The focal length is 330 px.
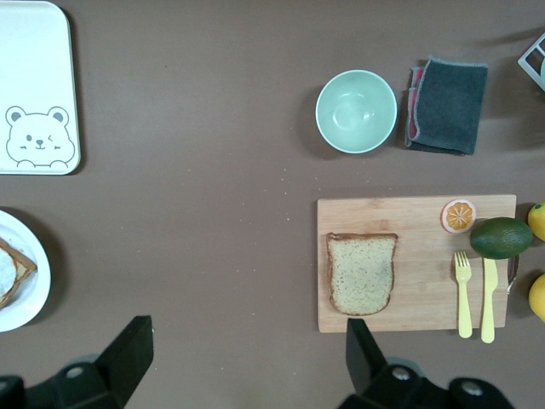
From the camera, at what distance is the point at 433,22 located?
20.16 inches

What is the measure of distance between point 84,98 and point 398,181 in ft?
1.772

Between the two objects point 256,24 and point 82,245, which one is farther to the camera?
point 82,245

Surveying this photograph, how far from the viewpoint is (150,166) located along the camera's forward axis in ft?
1.822

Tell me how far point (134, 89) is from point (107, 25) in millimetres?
104

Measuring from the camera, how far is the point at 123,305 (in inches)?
23.49

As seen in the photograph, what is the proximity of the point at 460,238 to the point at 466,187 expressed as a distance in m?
0.085

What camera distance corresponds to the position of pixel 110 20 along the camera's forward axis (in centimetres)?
52.0

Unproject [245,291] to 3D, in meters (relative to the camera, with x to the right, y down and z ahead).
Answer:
(-0.052, 0.153, 0.588)

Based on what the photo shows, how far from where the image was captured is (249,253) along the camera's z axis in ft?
1.892

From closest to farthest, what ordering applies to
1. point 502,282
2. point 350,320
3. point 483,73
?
point 350,320 → point 483,73 → point 502,282

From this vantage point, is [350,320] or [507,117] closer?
[350,320]

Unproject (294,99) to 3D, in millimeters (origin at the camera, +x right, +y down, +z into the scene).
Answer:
(32, -173, 534)

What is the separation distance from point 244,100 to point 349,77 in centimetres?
16.8

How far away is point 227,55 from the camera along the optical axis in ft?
1.723

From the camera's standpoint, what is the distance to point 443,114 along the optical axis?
20.18 inches

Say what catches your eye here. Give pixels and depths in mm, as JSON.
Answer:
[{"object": "plain speckled bread slice", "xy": [362, 273], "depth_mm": 553}]

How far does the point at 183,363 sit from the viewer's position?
612mm
